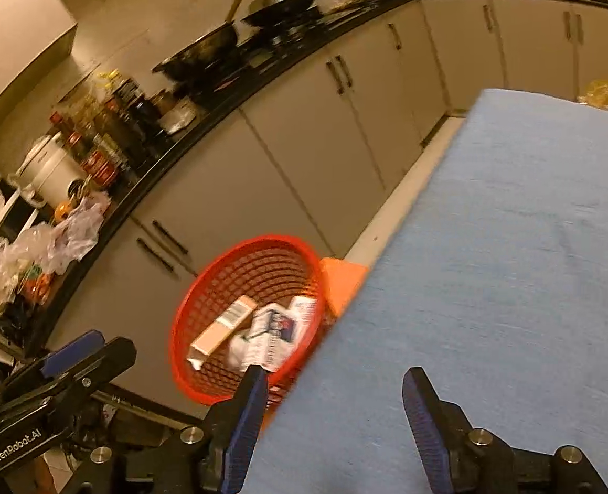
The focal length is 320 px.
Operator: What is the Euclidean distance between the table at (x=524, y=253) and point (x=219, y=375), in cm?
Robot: 34.5 cm.
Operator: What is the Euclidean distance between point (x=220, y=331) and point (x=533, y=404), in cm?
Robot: 31.5 cm.
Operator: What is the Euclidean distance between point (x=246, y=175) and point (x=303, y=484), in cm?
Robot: 80.0 cm.
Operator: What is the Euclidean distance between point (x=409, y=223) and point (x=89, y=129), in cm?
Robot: 82.0 cm.
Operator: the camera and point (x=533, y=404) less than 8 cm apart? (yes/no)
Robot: No.
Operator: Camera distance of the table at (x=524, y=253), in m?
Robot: 0.233 m.
